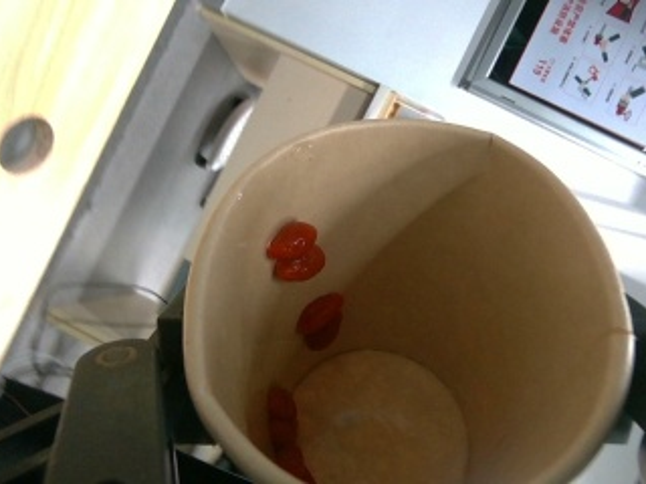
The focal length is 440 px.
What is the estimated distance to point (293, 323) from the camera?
0.422 feet

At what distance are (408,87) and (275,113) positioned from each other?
0.45 meters

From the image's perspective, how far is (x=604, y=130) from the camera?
1.32 metres

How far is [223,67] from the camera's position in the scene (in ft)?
5.95

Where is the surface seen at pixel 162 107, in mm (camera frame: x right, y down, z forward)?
(-558, -470, 1565)

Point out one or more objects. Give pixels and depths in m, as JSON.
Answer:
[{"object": "cup", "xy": [406, 303], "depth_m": 0.147}]

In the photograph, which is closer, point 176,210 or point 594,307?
point 594,307

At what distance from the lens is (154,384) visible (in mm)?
63

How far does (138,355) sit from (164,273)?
7.530 feet

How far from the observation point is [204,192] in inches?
87.25

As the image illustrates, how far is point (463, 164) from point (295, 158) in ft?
0.13

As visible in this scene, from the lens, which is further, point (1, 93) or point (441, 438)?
point (1, 93)

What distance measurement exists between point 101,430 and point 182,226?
7.296ft

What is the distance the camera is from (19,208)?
15.00 inches

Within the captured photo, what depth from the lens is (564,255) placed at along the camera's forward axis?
0.08m

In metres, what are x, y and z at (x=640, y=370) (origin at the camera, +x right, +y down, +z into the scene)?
(0.053, 0.021, 0.069)

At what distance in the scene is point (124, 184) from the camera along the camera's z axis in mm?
1570

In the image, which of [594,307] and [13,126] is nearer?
[594,307]
